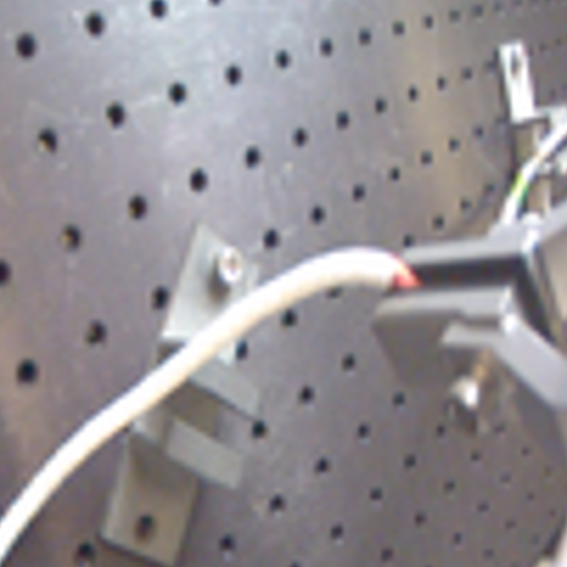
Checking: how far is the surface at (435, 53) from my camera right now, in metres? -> About 0.292 m.
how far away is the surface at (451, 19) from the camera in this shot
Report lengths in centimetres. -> I'd estimate 30.8 cm.
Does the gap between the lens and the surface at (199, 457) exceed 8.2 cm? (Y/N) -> Y.
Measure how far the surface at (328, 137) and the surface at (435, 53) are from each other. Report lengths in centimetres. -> My estimate is 8.7 cm.
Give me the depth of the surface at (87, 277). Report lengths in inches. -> About 7.2 in.
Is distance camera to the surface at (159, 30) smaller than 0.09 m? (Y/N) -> N.
